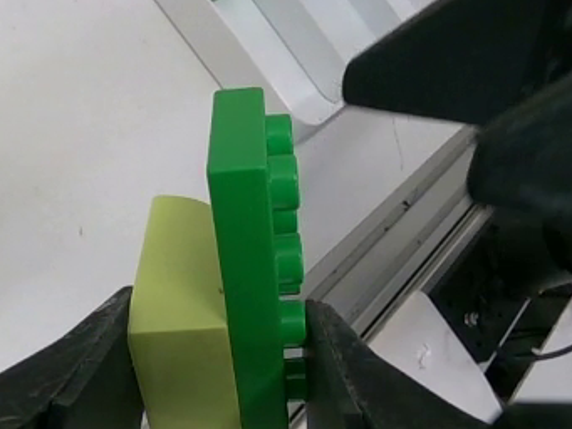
> Report the depth difference of pixel <351, 235> with respect to pixel <156, 397>. (in meters)
0.374 m
> Which one is more distant from the lens: pixel <279, 341> or pixel <500, 240>?
pixel <500, 240>
> How far into the scene is pixel <180, 98>, counting from the camera (meters)?
0.450 m
> Ranking pixel <178, 213> and pixel <242, 248> by distance from the camera, which comes out farther?
pixel <178, 213>
